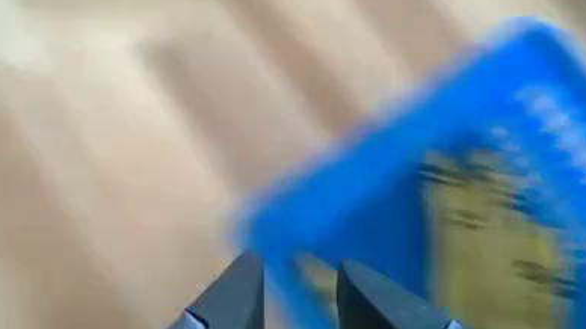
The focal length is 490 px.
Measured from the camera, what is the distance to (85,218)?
18.9 cm

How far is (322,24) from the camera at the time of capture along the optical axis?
0.696ft

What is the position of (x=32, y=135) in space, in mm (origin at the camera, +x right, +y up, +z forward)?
(-107, 12, 196)

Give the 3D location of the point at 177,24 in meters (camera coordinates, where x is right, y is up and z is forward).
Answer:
(-0.049, 0.059, 0.209)

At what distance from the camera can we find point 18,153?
0.194 m

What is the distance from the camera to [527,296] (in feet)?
0.586

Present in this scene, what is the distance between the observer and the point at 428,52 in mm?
211

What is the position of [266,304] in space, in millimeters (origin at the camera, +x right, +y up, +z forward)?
(-10, -54, 186)

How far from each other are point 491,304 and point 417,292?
2.6 cm

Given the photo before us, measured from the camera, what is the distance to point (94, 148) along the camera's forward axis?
0.642 feet

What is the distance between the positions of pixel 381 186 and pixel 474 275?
0.153 ft

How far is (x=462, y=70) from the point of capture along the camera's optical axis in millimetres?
153

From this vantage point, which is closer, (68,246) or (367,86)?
(68,246)

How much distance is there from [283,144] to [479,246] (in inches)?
3.31

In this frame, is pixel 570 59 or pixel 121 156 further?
pixel 121 156

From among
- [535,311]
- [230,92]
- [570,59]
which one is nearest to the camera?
[570,59]

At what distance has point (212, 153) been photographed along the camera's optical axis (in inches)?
7.78

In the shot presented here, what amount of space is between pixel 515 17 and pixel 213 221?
153 millimetres

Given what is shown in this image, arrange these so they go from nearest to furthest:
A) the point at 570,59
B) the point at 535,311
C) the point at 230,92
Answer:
1. the point at 570,59
2. the point at 535,311
3. the point at 230,92

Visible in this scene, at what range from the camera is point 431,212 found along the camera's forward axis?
193 millimetres

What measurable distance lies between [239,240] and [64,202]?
0.072 m

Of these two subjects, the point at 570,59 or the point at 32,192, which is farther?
the point at 32,192

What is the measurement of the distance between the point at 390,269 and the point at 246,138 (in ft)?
0.251
